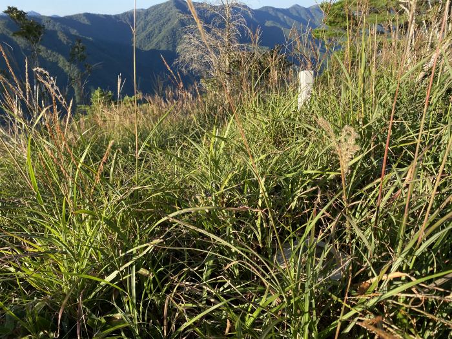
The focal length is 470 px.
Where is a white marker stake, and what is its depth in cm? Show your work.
Location: (305, 86)
Endpoints: (299, 108), (307, 70)
Size in the image = sqrt((307 - 299)^2 + (108 - 70)^2) = 39 px
True size: about 26.4 cm
Depth = focal length * true size / size in the image = 470 * 26.4 / 39 = 318.2 cm
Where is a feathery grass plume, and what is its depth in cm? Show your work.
Location: (341, 149)
Endpoints: (323, 118), (347, 205)
Size in the image = sqrt((347 - 323)^2 + (205 - 118)^2) = 90 px
True size: about 27.4 cm
Depth = focal length * true size / size in the image = 470 * 27.4 / 90 = 143.1 cm
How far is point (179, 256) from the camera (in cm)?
219.0
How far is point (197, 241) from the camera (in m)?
2.16
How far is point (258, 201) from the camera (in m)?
2.25
